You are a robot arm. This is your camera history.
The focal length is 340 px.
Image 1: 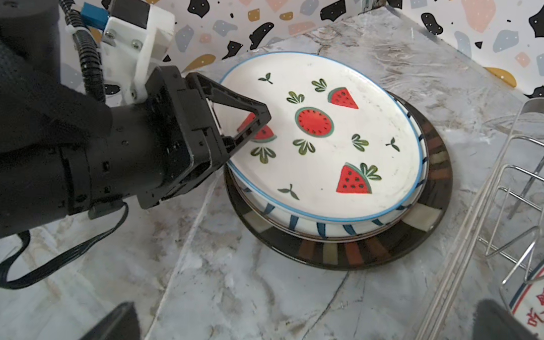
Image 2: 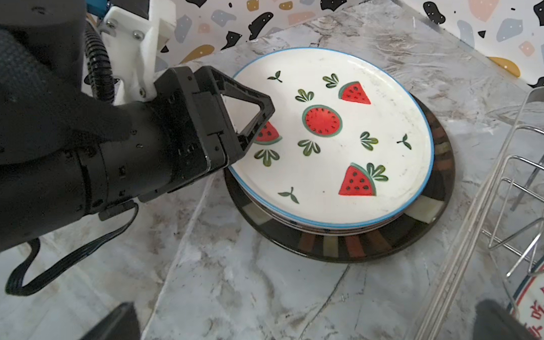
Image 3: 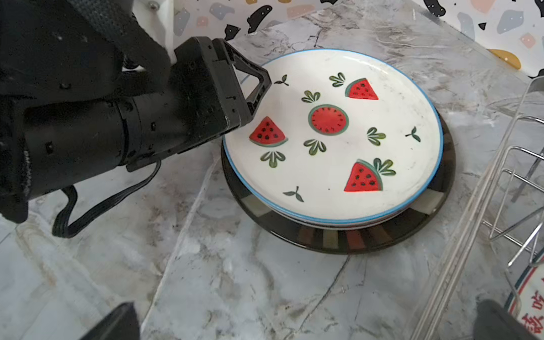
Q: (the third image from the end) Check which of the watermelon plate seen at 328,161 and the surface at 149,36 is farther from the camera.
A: the watermelon plate seen at 328,161
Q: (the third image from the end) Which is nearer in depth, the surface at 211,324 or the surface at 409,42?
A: the surface at 211,324
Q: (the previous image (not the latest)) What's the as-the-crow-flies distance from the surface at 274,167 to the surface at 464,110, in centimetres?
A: 24.5 centimeters
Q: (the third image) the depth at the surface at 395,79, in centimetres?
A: 34.8 centimeters
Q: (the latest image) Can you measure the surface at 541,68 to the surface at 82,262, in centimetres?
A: 54.8 centimeters
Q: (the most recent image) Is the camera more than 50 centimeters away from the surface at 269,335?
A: no
